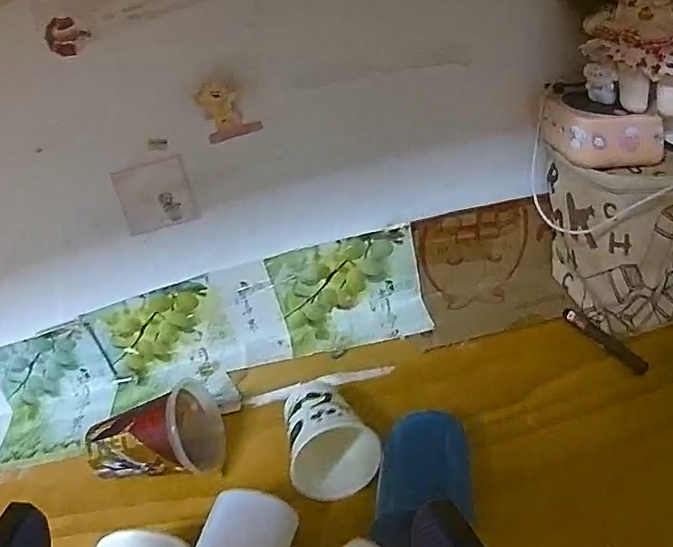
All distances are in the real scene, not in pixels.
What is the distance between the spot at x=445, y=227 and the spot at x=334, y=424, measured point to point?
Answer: about 27.1 centimeters
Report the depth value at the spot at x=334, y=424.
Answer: about 40.7 centimeters
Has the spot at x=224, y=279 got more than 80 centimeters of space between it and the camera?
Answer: no
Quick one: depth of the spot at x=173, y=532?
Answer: about 42.3 centimeters
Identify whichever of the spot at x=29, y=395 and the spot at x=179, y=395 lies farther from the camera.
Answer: the spot at x=29, y=395
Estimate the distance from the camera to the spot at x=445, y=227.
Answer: about 59.4 centimeters
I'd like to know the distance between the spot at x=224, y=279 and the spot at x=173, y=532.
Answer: about 26.3 centimeters
